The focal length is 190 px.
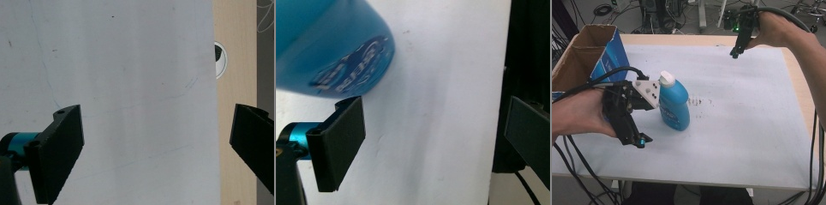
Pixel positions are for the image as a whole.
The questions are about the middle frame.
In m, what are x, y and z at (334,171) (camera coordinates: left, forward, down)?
(0.031, 0.075, 0.028)

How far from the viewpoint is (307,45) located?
0.276 ft

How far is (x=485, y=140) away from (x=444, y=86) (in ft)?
0.272

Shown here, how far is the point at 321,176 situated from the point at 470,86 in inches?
7.47

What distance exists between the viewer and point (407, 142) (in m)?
0.225

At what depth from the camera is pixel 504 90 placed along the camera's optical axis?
35.7 cm

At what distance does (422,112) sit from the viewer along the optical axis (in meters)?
0.225

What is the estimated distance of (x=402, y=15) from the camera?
8.85 inches

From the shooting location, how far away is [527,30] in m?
0.353

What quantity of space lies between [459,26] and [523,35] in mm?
213

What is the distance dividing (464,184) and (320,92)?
191 millimetres

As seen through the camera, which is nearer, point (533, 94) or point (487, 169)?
point (487, 169)

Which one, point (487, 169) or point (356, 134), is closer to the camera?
point (356, 134)

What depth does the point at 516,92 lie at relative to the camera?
13.98 inches

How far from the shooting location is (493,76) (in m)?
0.223

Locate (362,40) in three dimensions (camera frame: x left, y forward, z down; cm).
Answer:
(3.4, 12.8, -4.3)

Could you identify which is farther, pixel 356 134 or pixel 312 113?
pixel 312 113
